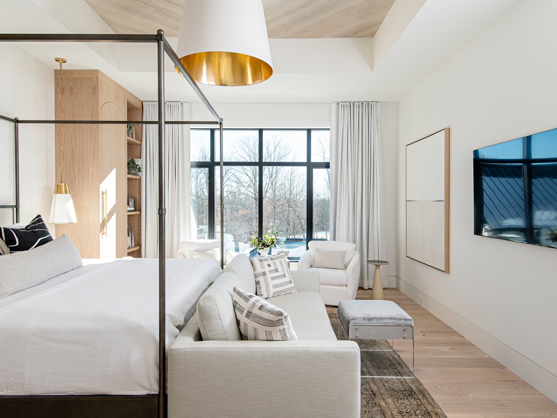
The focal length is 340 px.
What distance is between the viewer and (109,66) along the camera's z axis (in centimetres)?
363

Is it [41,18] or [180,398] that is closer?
[180,398]

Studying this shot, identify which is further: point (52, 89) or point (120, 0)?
point (52, 89)

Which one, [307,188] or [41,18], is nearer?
[41,18]

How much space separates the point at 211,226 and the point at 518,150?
3909mm

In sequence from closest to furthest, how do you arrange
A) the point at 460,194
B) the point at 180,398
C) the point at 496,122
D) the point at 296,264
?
the point at 180,398, the point at 496,122, the point at 460,194, the point at 296,264

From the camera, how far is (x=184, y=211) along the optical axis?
488 cm

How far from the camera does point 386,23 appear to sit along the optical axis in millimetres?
3246

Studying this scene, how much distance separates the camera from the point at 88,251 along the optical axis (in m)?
3.75

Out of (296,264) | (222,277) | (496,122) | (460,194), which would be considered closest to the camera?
(222,277)

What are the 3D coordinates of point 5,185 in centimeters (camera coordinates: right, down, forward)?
(-237, -20, 298)

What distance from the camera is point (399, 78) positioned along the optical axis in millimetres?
3942

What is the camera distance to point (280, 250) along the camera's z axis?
5.18 m

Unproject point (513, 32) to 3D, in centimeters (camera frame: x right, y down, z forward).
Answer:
(168, -126, 244)

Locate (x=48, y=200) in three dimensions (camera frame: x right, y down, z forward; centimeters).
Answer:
(-235, -8, 350)

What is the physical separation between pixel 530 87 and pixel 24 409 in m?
3.37

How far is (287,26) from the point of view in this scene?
11.6ft

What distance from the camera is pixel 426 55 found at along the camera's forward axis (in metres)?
3.29

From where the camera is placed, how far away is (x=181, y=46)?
72.2 inches

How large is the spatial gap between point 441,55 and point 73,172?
395cm

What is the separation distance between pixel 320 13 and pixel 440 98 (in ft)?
4.91

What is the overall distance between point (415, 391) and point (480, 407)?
0.36 m

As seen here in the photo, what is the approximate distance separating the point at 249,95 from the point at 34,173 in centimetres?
263
